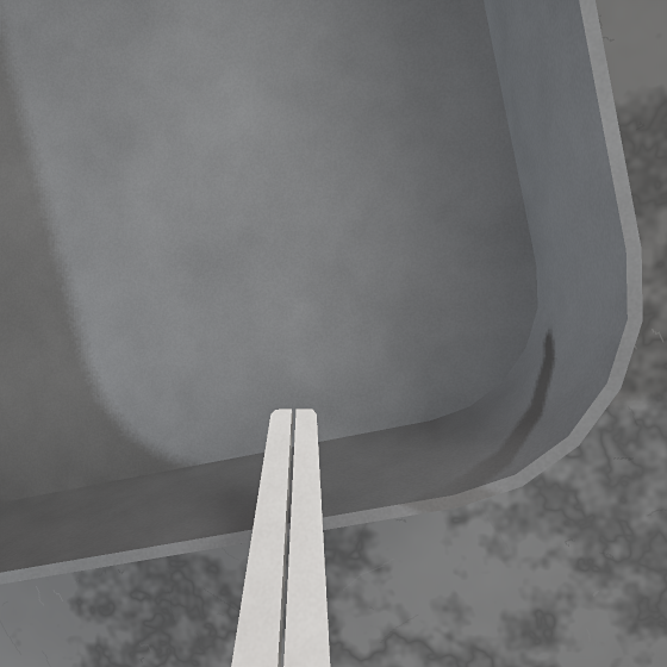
which closer to fingertip, point x=238, y=18 or the bin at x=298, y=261
=> the bin
How far apart are the jaw tips and point x=639, y=373? Round it.
=> 5 inches
Determine whether point x=172, y=312 is within 7 inches of the end-effector fingertips.
=> yes
